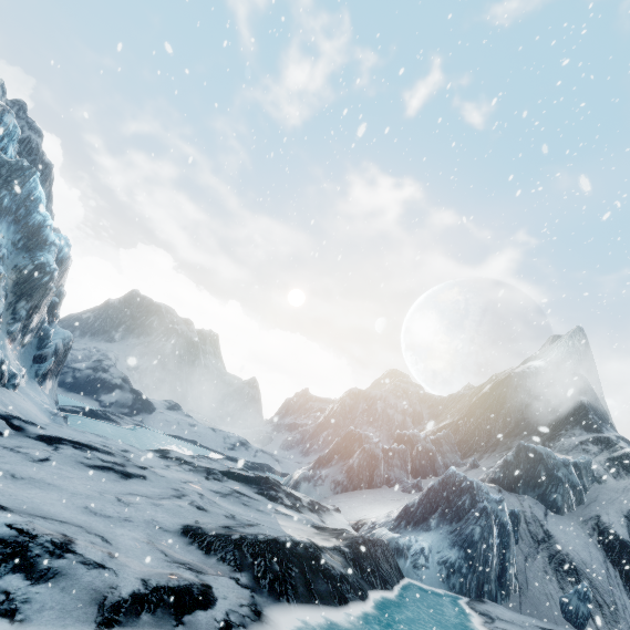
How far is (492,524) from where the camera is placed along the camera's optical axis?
19.6 meters

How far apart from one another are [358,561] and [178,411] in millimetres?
51003

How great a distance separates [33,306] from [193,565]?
74.9 feet

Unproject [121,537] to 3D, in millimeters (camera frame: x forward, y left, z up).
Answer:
(8777, 4840, -5611)

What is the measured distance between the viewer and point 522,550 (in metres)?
20.1

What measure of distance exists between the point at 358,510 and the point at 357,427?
52.4 m

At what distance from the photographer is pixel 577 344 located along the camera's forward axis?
50940 millimetres

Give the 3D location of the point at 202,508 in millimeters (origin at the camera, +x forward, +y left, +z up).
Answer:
(13285, 4272, -7421)

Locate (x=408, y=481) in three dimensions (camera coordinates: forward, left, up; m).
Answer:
(33.11, -9.00, -16.08)

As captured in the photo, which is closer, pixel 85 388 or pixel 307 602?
pixel 307 602

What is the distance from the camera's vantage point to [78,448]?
595 inches

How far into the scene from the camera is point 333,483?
30.7 m

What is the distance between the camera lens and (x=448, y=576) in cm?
1693

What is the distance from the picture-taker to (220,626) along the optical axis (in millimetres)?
6601

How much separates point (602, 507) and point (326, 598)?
24367mm

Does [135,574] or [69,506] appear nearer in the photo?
[135,574]

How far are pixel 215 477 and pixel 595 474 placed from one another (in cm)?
2951

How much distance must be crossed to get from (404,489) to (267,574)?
25.2 meters

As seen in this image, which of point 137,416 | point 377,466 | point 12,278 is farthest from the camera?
point 137,416

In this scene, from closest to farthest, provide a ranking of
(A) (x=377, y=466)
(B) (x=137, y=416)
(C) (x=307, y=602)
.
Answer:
(C) (x=307, y=602), (A) (x=377, y=466), (B) (x=137, y=416)

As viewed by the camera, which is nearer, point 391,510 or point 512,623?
point 512,623

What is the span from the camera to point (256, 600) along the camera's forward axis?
26.8 ft

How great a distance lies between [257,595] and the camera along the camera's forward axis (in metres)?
8.42
